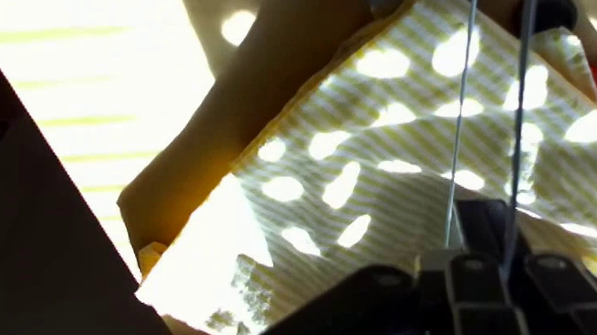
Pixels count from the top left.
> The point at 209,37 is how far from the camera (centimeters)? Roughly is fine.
33 cm.
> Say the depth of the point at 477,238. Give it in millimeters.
140 mm.
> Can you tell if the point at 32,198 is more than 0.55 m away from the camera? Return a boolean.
True
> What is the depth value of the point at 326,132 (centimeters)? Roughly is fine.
33 cm.
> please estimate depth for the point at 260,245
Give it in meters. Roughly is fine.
0.41 m.
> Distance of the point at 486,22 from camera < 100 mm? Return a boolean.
False
